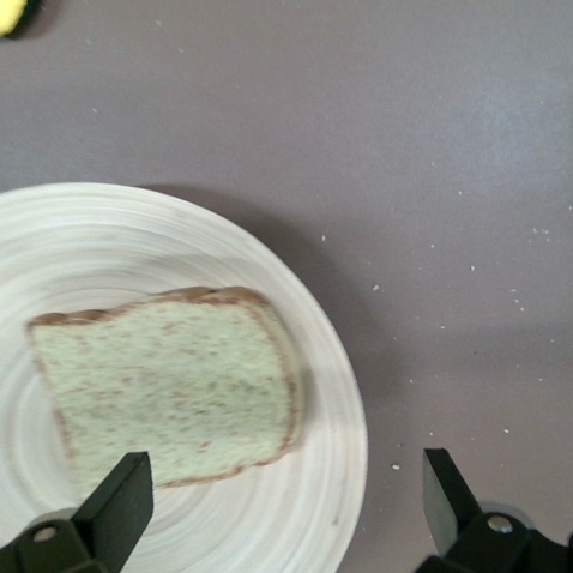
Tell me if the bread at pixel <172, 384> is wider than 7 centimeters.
Yes
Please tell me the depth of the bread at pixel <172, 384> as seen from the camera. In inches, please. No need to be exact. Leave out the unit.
9
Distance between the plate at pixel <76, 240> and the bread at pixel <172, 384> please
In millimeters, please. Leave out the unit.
93
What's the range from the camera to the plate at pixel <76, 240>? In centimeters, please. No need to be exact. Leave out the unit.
25
